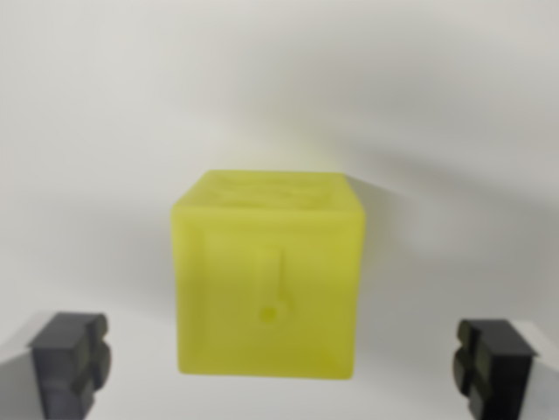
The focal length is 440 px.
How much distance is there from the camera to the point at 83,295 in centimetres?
18.2

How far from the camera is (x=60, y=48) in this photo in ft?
0.514

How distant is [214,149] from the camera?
166 mm

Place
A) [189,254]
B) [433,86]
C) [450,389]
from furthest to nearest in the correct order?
[450,389]
[433,86]
[189,254]

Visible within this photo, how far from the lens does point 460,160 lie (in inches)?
6.51

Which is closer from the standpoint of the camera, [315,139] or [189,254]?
[189,254]

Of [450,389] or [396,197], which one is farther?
[450,389]

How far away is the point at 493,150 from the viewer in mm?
164

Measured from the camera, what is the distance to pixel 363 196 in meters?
0.169

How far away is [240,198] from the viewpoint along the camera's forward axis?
13.0cm

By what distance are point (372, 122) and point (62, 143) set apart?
11.5cm

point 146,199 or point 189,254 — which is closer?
point 189,254

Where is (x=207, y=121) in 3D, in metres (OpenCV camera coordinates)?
(-0.029, -0.033, 0.163)

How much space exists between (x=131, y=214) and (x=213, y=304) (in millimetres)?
69

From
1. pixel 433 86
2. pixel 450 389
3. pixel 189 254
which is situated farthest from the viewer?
pixel 450 389

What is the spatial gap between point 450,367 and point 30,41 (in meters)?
0.205

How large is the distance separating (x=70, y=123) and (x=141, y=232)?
0.155ft

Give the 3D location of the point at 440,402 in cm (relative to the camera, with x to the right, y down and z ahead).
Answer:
(6.7, 8.2, 19.2)

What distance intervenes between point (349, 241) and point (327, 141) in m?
0.057

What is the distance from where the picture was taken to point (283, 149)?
16.5 centimetres

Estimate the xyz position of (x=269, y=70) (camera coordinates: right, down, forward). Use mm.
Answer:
(-6, -50, 158)

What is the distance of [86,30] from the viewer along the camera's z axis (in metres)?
0.155

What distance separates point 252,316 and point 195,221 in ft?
0.102
